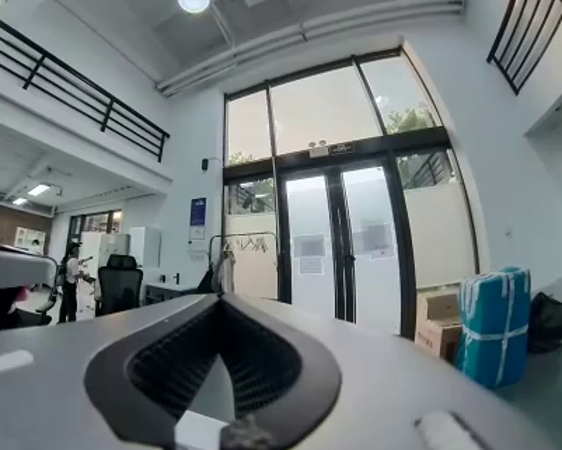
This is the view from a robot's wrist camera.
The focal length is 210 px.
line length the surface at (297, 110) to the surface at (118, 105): 3.0 m.
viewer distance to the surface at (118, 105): 2.3 m.
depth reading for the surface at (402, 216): 2.6 m.
